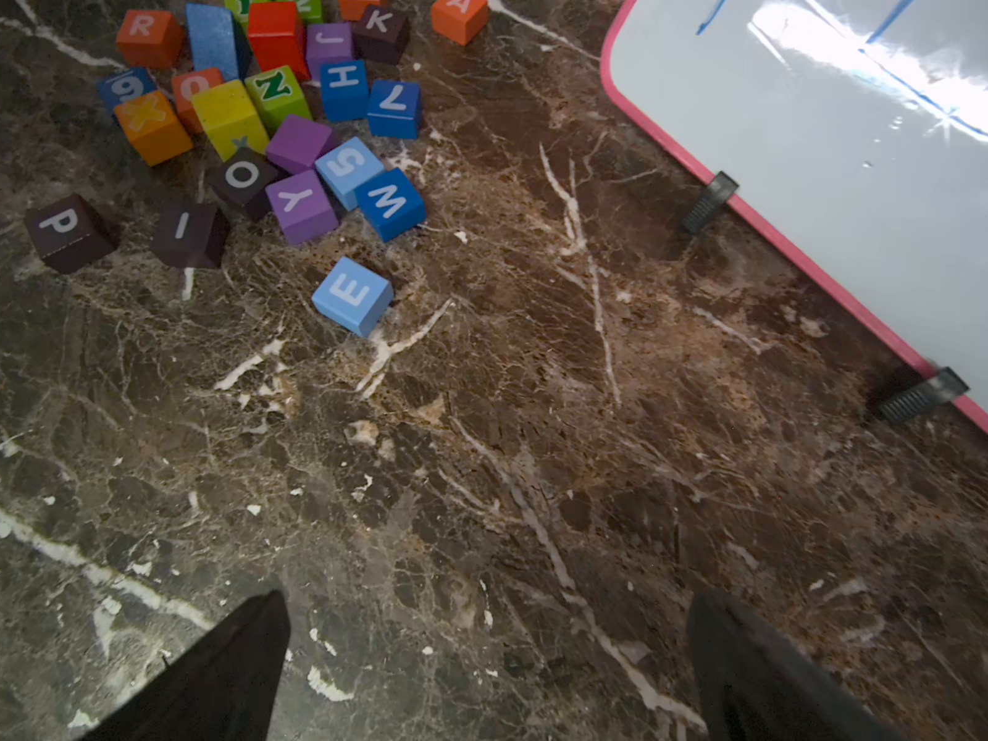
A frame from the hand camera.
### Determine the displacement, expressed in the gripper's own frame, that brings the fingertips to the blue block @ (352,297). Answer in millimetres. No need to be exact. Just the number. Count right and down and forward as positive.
(-68, -27, 149)

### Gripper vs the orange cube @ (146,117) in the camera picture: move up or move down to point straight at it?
up

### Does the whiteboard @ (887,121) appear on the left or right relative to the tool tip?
right

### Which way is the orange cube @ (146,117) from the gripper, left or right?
left

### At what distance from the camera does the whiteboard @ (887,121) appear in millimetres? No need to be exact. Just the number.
192

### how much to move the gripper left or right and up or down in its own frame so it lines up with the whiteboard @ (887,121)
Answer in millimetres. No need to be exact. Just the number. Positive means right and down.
(187, -102)

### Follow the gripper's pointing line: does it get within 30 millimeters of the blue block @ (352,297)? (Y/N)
N

